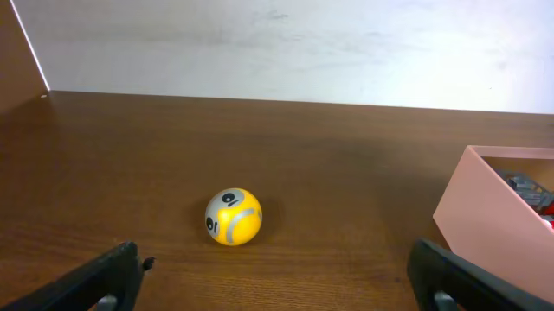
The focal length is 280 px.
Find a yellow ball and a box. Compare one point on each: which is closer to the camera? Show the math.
Yellow ball: at (234, 210), depth ≈ 26.9 cm
Box: at (497, 233), depth ≈ 23.7 cm
Comparison: 23.7 < 26.9
Closer: box
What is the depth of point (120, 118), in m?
0.532
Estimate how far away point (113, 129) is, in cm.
50.0
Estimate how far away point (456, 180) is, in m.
0.296
